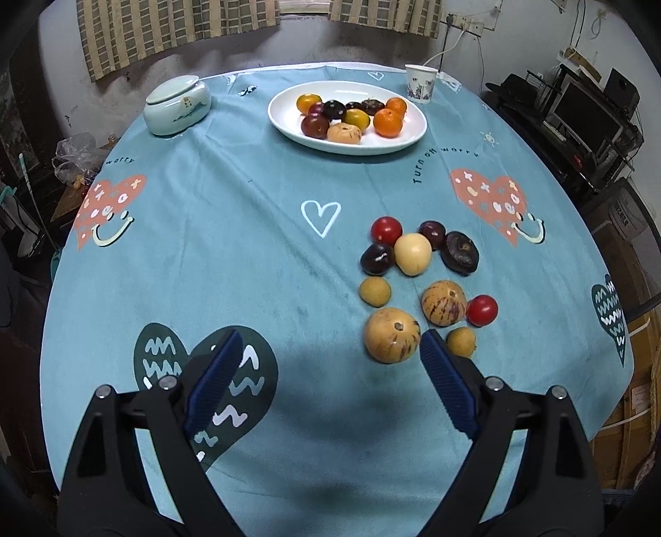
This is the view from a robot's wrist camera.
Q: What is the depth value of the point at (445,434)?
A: About 16.2 cm.
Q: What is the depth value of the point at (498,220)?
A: About 28.8 cm.
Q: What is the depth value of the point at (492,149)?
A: About 36.9 cm.
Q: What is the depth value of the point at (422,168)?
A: About 32.2 cm.
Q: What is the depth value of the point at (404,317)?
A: About 18.9 cm.
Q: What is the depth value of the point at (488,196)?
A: About 30.6 cm.
